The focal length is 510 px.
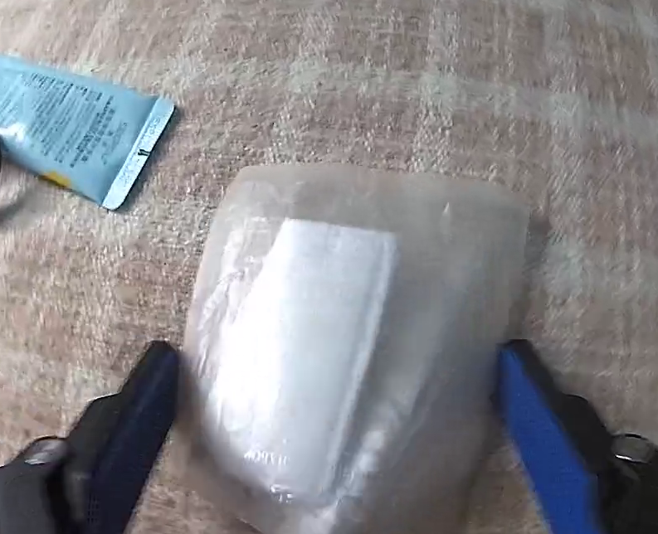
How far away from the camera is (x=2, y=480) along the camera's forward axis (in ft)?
0.21

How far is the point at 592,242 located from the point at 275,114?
0.09m

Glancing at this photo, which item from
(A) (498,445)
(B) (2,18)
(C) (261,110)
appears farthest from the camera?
(B) (2,18)

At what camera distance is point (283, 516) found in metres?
0.09

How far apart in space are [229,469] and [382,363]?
0.123ft

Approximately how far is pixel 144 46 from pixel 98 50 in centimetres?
1.8

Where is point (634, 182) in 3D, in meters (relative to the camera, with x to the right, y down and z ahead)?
(0.085, -0.022, 0.123)

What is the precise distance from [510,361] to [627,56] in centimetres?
11.1

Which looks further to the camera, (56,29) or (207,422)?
(56,29)

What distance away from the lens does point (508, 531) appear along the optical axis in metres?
0.10

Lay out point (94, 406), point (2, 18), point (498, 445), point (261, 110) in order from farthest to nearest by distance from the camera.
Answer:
point (2, 18)
point (261, 110)
point (498, 445)
point (94, 406)

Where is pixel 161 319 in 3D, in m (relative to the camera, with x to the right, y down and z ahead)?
(-0.041, 0.013, 0.119)

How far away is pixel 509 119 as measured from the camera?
5.11 inches

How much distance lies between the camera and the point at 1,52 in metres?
0.15

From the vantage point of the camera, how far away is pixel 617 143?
12.7 centimetres

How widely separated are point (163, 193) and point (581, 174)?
0.368 feet

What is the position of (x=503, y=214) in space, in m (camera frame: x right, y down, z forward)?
(0.040, -0.011, 0.111)

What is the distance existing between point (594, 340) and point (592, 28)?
0.10 metres

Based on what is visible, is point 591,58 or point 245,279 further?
point 591,58

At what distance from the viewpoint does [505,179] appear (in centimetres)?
12.5

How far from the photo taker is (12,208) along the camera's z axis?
0.13 meters

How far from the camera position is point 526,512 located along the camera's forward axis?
10.1 cm

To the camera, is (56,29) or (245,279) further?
(56,29)
